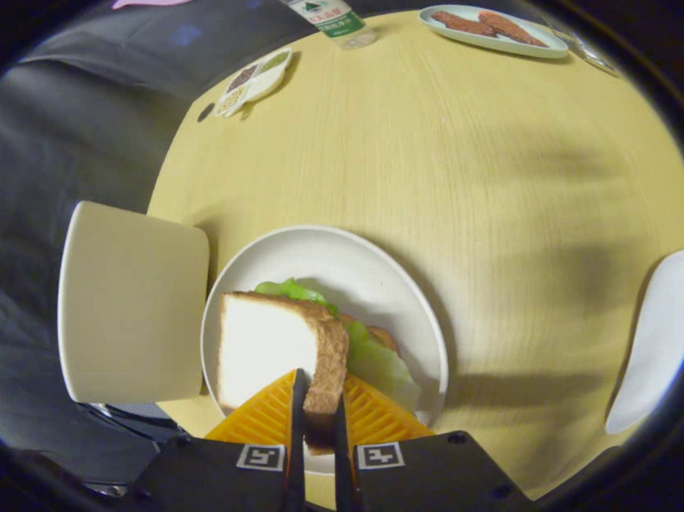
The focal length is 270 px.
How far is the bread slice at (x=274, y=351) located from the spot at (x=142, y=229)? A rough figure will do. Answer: 19cm
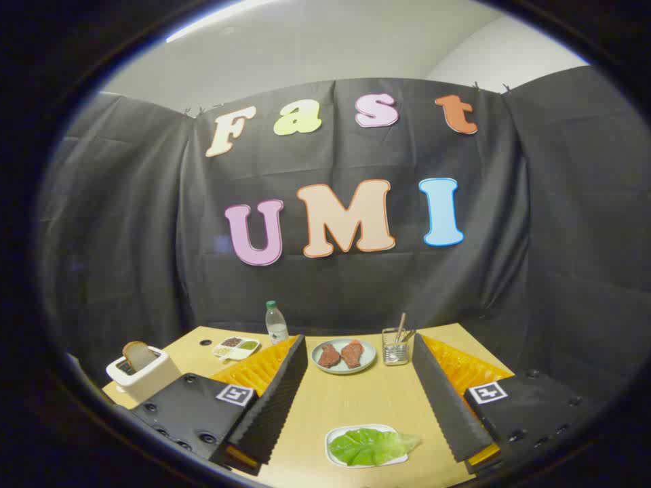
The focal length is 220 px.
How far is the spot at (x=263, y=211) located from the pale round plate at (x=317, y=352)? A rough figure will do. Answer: 67cm
